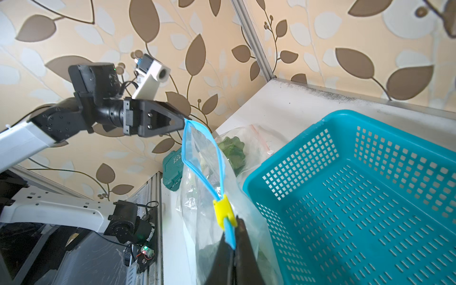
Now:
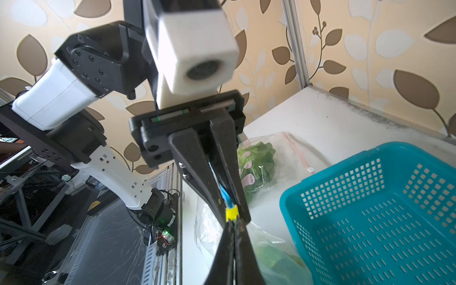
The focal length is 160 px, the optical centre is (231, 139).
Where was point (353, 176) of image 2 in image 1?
[307, 150]
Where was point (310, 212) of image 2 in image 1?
[276, 193]
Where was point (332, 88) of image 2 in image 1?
[292, 76]
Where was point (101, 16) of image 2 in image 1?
[47, 38]
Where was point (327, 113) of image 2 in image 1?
[289, 100]
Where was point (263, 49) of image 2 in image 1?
[222, 50]
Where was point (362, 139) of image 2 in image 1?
[319, 117]
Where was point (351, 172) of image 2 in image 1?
[304, 146]
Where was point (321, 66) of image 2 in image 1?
[279, 58]
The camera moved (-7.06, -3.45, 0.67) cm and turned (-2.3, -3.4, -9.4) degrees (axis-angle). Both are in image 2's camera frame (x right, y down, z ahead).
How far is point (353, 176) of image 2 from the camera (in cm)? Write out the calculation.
In image 1: (307, 150)
Lens distortion: small
Without the rotation = (307, 150) rotated by (2.3, 3.4, 9.4) degrees = (316, 157)
Parallax in x = 316 - 353 = -37 px
Pixels from centre = 316 - 231 = 85 px
Depth = (focal length × move right - pixels from centre × move ahead) / parallax = (160 × (-7.06) - 85 × 0.67) / (-37) = (-1129.6 - 56.95) / (-37) = -1186.55 / (-37) = 32.1 cm
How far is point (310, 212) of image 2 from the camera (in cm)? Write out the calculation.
In image 1: (276, 193)
Lens distortion: small, but non-square pixels can throw off triangulation
Depth by eye ≈ 35.5 cm
